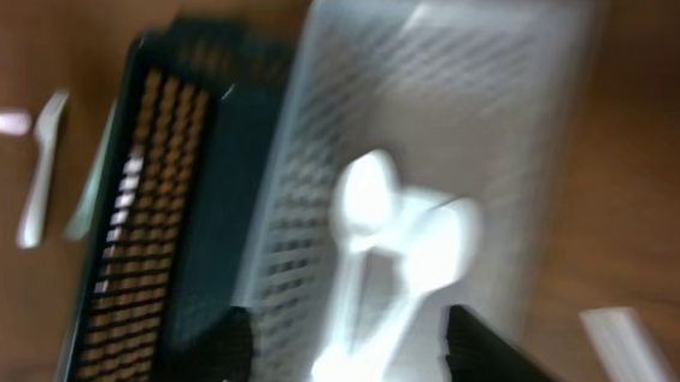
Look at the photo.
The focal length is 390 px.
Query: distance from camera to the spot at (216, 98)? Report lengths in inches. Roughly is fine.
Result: 12
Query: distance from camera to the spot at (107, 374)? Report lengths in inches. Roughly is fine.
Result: 11
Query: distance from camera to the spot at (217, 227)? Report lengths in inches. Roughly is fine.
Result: 12
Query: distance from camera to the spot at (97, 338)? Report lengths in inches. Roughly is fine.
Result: 10
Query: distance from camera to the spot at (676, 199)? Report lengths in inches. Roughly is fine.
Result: 9
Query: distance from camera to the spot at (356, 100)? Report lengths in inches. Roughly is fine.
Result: 11
